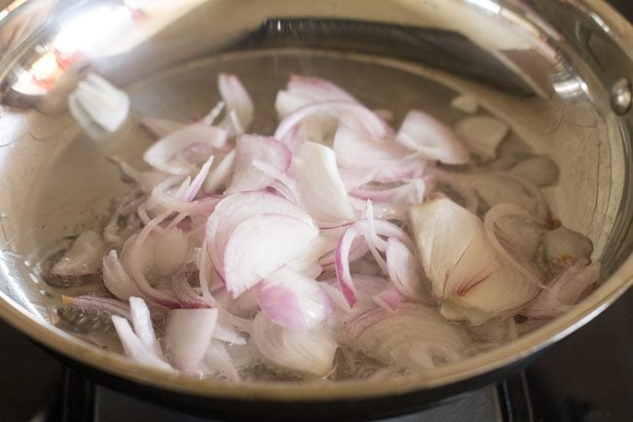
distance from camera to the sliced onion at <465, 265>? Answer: ~353 mm
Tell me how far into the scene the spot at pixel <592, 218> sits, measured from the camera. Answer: ~376 mm
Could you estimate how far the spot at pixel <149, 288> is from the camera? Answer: ~352 mm
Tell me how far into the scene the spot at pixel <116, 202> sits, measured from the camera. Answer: ~397 mm
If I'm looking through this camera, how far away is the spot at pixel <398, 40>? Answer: ~445 mm
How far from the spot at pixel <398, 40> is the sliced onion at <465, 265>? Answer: ~129 mm
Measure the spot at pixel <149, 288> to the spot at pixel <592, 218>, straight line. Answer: ~155 mm
